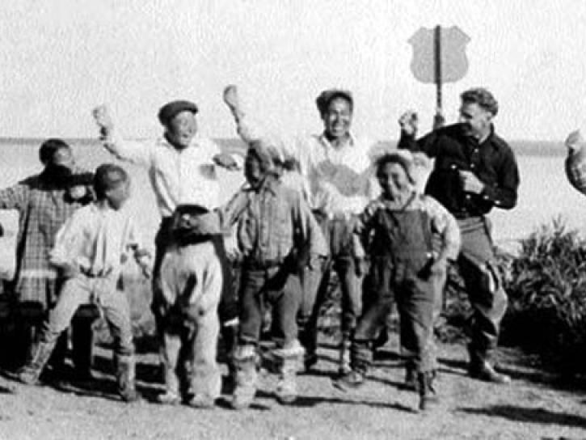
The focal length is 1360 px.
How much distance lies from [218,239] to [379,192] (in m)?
1.72

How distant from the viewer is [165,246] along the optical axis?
26.1 ft

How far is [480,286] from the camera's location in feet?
27.8

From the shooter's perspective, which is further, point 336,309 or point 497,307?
point 336,309

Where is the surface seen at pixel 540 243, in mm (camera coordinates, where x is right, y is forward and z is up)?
(2044, 11193, -190)

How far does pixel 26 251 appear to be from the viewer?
8.42 metres

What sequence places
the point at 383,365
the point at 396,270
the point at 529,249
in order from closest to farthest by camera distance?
the point at 396,270 < the point at 383,365 < the point at 529,249

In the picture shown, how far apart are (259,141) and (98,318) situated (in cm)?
161

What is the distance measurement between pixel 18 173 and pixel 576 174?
24.3 ft

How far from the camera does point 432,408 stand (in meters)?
7.73

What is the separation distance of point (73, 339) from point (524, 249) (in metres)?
4.24

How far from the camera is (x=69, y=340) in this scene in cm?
945

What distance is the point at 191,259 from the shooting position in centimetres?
783

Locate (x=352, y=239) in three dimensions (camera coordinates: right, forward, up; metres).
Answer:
(0.35, 8.14, -0.12)

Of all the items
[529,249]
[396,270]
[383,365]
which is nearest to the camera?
[396,270]

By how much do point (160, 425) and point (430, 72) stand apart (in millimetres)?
4058

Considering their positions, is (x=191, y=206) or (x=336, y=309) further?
(x=336, y=309)

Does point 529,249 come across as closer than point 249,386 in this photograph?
No

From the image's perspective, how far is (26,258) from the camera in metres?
8.41

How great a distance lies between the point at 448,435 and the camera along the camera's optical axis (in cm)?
721

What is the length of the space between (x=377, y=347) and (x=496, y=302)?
1.18 metres

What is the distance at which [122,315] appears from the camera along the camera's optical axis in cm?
797

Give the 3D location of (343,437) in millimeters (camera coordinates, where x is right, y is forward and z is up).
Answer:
(267, 7114, -1142)
